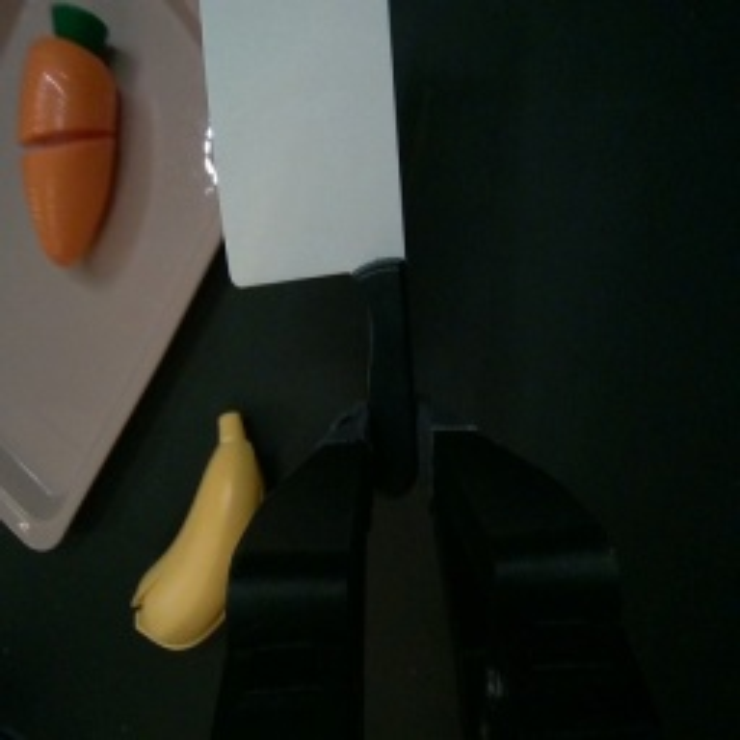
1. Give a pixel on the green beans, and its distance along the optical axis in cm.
Not in view.
2. Which is closer to the camera if you compare the spot at (x=143, y=186) and the carrot at (x=65, y=131)?
The carrot at (x=65, y=131).
3. I'd like the distance from the camera to the spot at (x=226, y=504).
19.1cm.
4. For this image, determine the depth of the spot at (x=672, y=229).
17.6cm.
5. How far does the banana lie from the point of view of this shot?
19.2cm.
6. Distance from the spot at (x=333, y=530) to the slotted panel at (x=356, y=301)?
Not in view.
